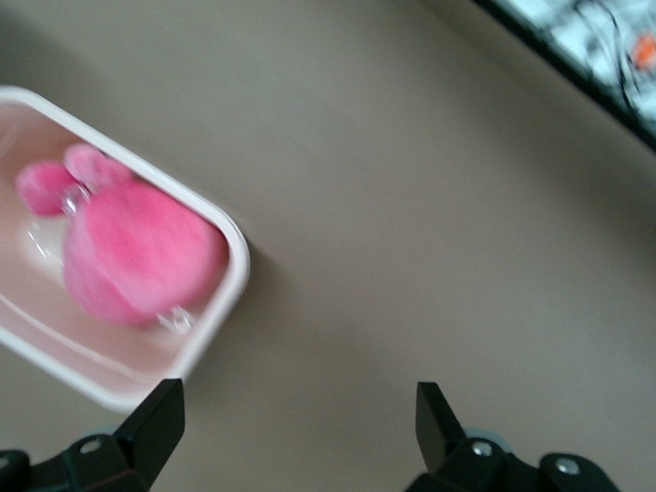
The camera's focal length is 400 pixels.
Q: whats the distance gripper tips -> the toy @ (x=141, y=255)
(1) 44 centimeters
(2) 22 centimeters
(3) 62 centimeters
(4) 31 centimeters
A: (4) 31 centimeters
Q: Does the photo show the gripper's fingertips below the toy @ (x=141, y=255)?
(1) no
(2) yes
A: (2) yes
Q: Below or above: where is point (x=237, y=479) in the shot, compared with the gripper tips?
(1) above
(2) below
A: (2) below
